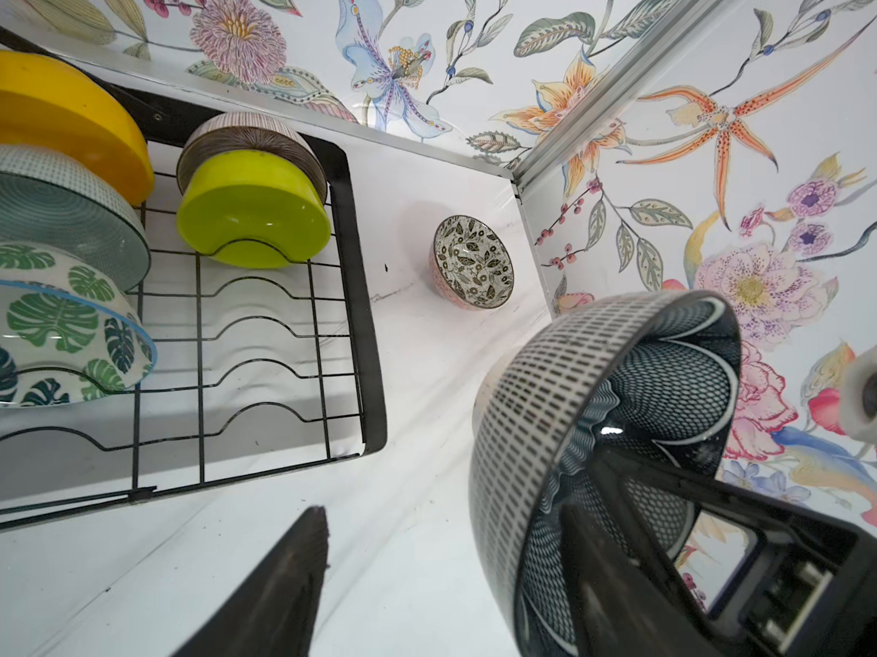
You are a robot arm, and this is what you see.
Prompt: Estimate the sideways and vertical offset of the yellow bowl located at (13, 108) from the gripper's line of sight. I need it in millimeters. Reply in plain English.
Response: Move the gripper 242 mm left and 94 mm up.

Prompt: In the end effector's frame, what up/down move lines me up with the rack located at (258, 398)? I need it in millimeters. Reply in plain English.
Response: For the arm to point straight at the rack located at (258, 398), its up/down shift in the end effector's frame is 103 mm down.

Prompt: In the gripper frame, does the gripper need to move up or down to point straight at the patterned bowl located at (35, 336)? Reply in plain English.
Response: In the gripper frame, pointing straight at the patterned bowl located at (35, 336) requires the gripper to move down.

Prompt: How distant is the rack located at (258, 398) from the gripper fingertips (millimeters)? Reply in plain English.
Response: My estimate: 260 mm.

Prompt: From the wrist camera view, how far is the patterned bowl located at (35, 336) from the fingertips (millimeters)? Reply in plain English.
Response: Estimated at 309 mm.

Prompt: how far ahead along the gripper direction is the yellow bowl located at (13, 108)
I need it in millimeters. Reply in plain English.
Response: 179 mm from the fingertips.

